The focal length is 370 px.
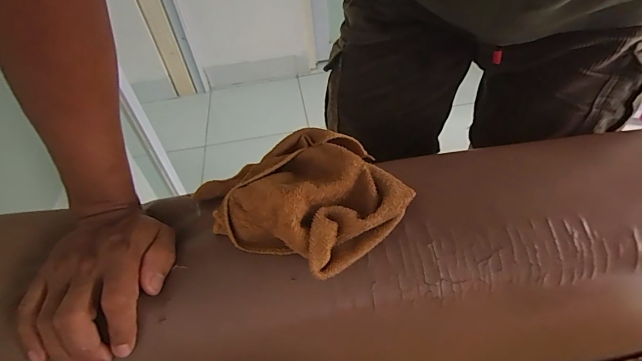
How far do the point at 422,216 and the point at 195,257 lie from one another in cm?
19.3

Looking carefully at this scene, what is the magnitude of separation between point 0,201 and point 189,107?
3.871 ft

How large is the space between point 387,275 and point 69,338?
0.225m

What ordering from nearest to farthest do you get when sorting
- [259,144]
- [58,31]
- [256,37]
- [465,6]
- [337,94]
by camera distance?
[58,31] → [465,6] → [337,94] → [259,144] → [256,37]

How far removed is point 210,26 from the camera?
1.549 metres

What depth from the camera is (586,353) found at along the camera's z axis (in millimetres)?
459

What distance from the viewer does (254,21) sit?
1634mm

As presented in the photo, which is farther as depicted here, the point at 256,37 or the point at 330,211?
the point at 256,37

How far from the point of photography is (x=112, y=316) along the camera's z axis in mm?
257

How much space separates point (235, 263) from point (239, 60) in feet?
5.057

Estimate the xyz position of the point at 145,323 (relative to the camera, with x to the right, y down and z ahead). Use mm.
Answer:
(-131, 107, 274)

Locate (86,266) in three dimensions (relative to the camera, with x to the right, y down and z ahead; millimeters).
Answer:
(-174, 64, 273)

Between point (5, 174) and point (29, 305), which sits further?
point (5, 174)

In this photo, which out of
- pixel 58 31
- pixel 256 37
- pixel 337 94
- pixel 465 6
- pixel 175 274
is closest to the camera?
pixel 58 31

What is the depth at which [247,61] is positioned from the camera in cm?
170.8

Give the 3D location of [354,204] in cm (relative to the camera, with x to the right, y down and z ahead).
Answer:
(2.7, 1.9, 29.0)

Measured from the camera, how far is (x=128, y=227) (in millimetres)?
308

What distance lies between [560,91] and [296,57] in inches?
58.77

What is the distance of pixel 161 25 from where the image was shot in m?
1.432

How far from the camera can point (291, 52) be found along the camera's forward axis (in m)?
1.762

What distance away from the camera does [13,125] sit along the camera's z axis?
508 millimetres

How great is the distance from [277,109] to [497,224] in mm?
1611

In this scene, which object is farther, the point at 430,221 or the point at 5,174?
the point at 5,174
